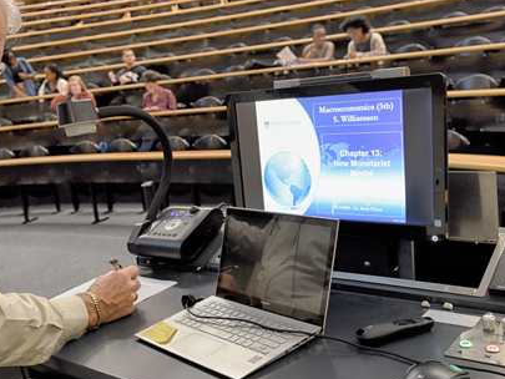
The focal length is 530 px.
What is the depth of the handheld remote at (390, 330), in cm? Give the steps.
Edge pixels: (356, 339), (434, 323)
Physical size ≈ 13.1 cm
Apparent size = √((434 − 356)² + (339 − 323)²) = 80 px
Distance = focal length × physical size / apparent size = 530 × 13.1 / 80 = 86.8 cm
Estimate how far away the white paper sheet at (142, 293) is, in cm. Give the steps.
Edge pixels: (51, 299), (176, 282)
Physical size ≈ 29.5 cm
Apparent size = √((176 − 51)² + (299 − 282)²) = 126 px
Distance = focal length × physical size / apparent size = 530 × 29.5 / 126 = 124.1 cm
